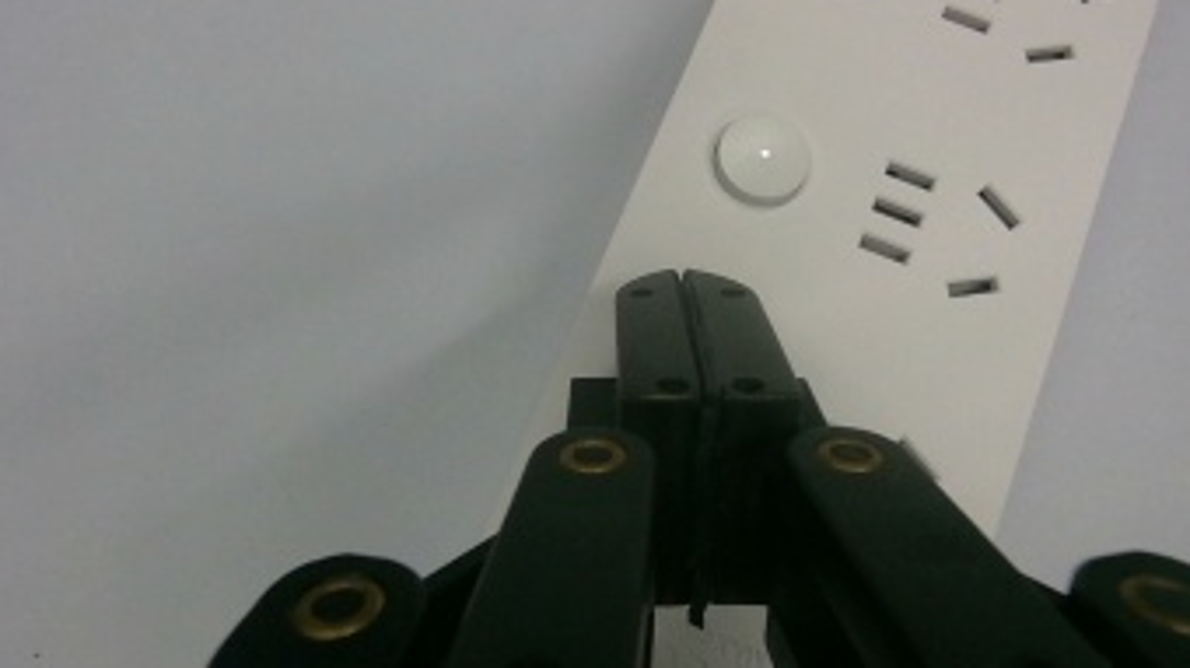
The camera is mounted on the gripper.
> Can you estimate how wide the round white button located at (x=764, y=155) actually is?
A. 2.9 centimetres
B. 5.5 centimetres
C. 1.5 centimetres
C. 1.5 centimetres
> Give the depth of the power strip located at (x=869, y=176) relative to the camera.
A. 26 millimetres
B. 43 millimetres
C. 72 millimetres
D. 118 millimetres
D. 118 millimetres
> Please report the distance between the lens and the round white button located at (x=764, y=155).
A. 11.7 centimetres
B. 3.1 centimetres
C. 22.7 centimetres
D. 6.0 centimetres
A. 11.7 centimetres
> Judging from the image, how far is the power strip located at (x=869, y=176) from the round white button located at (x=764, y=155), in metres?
0.017 metres.
